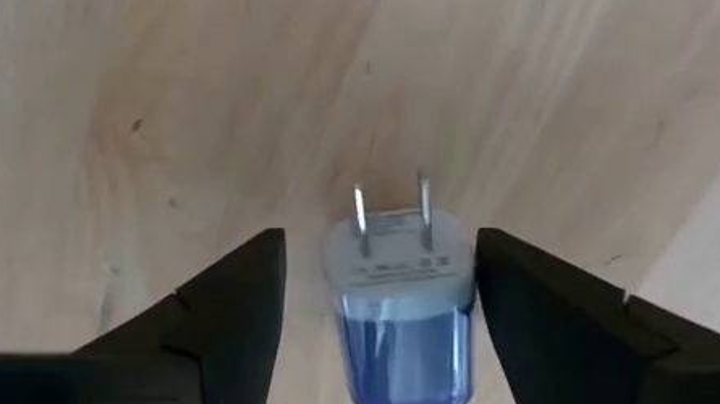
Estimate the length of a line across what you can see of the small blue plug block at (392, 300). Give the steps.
Real size ≈ 2.7 cm
Edge pixels: (337, 309), (474, 287)
Size in pixels = √((474 − 337)² + (309 − 287)²) = 139 px
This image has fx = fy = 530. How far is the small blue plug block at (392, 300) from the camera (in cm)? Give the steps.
Distance from the camera = focal length × real size / size in pixels = 530 × 2.7 / 139 = 10.3 cm
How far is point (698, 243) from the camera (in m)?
0.138
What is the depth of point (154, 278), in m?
0.128
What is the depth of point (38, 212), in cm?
11.8
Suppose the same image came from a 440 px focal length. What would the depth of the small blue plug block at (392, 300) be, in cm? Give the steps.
Distance from the camera = focal length × real size / size in pixels = 440 × 2.7 / 139 = 8.5 cm
